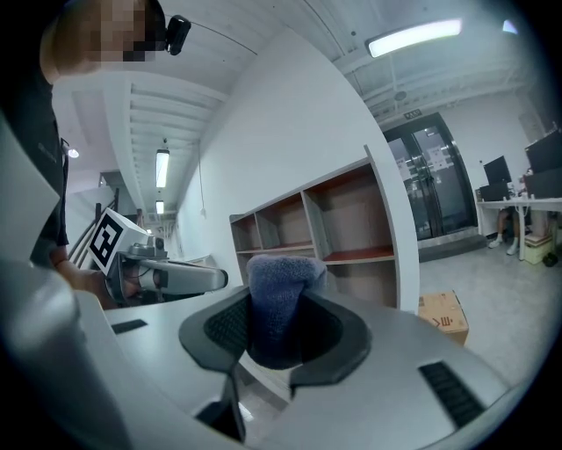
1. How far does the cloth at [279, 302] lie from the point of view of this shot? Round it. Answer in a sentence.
The cloth at [279, 302] lies at roughly 0.08 m from the camera.
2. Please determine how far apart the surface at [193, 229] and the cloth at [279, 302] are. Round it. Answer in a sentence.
As the crow flies, the surface at [193, 229] to the cloth at [279, 302] is 2.73 m.
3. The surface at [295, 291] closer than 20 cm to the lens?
Yes
